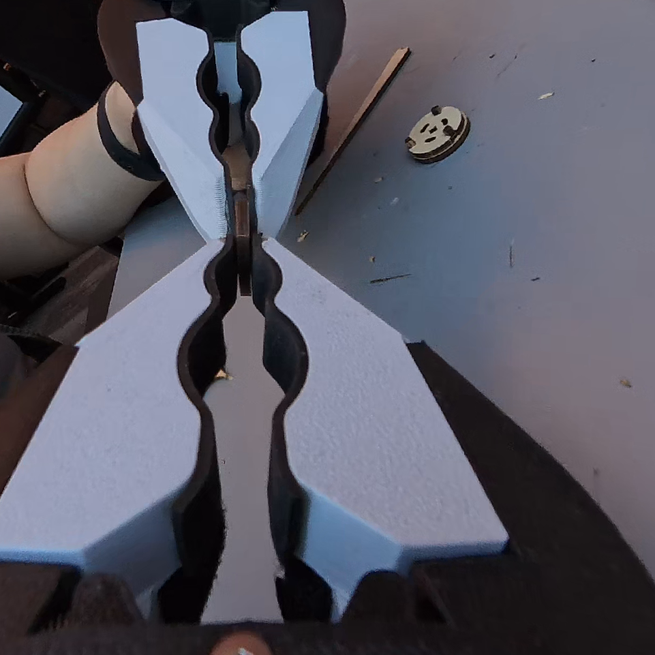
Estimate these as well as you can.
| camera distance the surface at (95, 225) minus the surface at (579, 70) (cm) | 17 |
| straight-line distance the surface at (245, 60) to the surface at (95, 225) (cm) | 24 |
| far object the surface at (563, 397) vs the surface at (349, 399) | surface at (563, 397) |
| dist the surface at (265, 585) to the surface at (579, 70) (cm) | 21 |
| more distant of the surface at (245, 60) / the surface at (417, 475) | surface at (245, 60) |
